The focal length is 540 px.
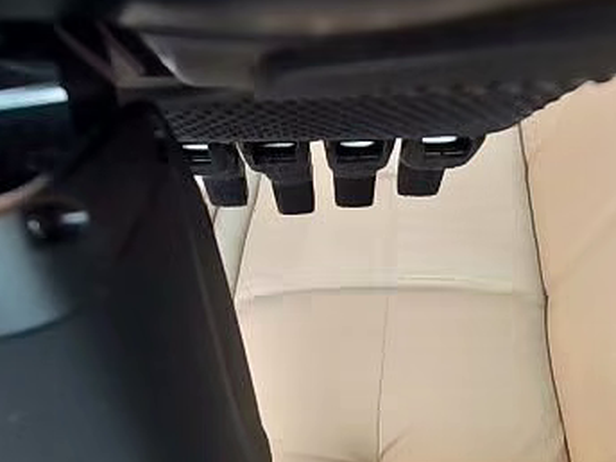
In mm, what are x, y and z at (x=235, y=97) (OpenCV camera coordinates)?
(-9, -17, 70)

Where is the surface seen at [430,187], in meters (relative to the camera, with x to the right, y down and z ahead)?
(0.031, -0.011, 0.139)

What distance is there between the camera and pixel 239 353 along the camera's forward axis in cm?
8.1

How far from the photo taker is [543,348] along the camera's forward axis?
1.761 ft

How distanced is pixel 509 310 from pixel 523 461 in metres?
0.159

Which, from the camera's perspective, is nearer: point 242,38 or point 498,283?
point 242,38

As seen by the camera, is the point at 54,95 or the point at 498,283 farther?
the point at 498,283

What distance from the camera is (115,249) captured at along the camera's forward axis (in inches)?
2.14

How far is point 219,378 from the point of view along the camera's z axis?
71mm

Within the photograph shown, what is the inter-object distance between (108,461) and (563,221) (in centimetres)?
63.8

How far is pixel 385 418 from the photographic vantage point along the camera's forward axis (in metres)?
0.508

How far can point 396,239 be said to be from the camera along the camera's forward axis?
645 mm

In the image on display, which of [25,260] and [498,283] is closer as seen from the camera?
[25,260]

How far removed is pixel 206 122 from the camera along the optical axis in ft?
0.253

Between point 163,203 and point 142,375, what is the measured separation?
2.0 centimetres

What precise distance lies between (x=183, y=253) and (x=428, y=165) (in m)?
0.074

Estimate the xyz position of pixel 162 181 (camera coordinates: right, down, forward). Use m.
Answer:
(-0.017, -0.006, 0.064)

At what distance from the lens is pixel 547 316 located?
57.3cm

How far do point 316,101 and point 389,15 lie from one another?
2.4cm

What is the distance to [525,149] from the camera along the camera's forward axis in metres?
0.729

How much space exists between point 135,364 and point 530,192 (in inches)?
27.29
